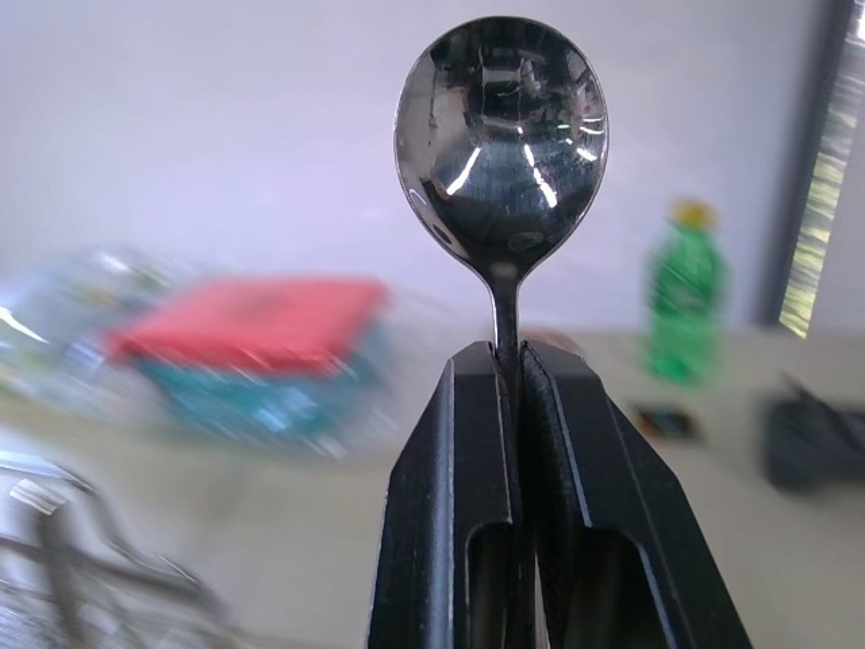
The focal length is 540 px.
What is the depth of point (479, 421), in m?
0.069
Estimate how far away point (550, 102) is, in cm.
10.7
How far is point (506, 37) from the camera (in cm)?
10.6
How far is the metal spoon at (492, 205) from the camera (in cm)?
11.2
